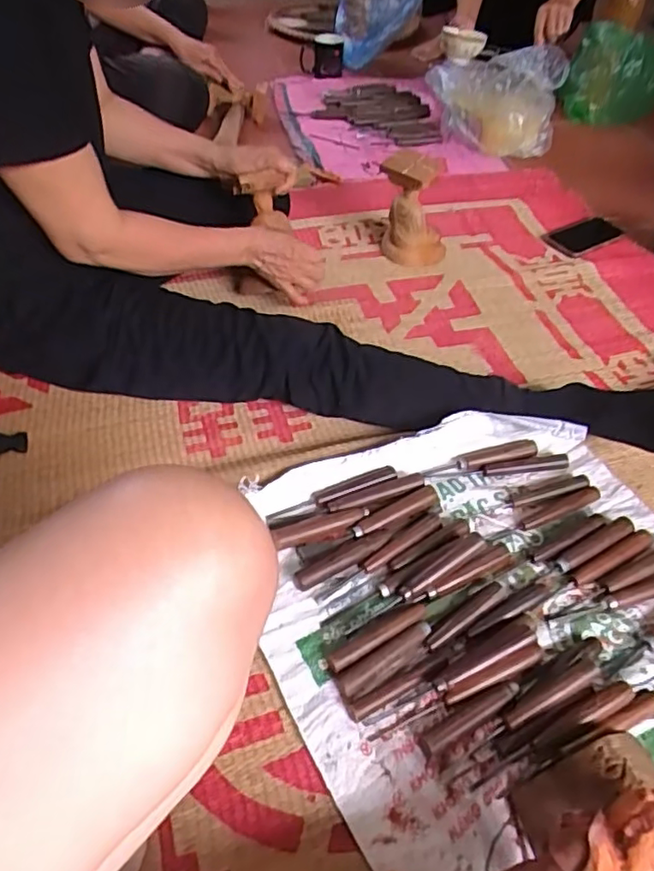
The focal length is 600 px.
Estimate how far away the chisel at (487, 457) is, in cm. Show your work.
Edges: (424, 473), (537, 446)
Real size across the line of sight ≈ 14.6 cm
Size in pixels = √((537 - 424)² + (473 - 446)²) = 116 px
Distance from the camera = focal length × real size / size in pixels = 600 × 14.6 / 116 = 75.5 cm
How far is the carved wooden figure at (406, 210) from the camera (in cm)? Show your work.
Edges: (413, 149), (412, 267)
Real size across the line of sight ≈ 20.0 cm
Size in pixels = √((413 - 412)² + (267 - 149)²) = 118 px
Distance from the camera = focal length × real size / size in pixels = 600 × 20.0 / 118 = 101.7 cm
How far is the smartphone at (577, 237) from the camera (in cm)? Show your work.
Edges: (553, 249), (615, 226)
Real size across the line of sight ≈ 12.9 cm
Size in pixels = √((615 - 553)² + (249 - 226)²) = 66 px
Distance from the camera = focal length × real size / size in pixels = 600 × 12.9 / 66 = 117.3 cm
